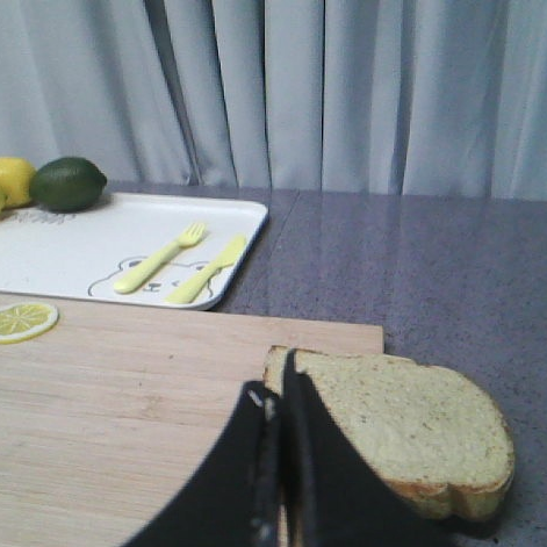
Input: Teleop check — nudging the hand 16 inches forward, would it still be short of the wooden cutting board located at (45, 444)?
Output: no
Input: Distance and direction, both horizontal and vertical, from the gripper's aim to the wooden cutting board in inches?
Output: left by 5.2 inches; down by 5.6 inches
